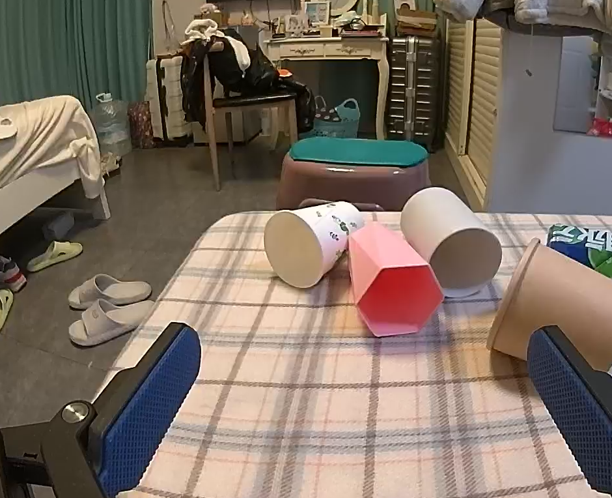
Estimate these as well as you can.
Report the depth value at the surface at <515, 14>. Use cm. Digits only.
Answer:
79.5
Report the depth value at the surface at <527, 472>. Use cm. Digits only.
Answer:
18.1
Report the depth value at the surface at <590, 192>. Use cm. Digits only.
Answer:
116.6
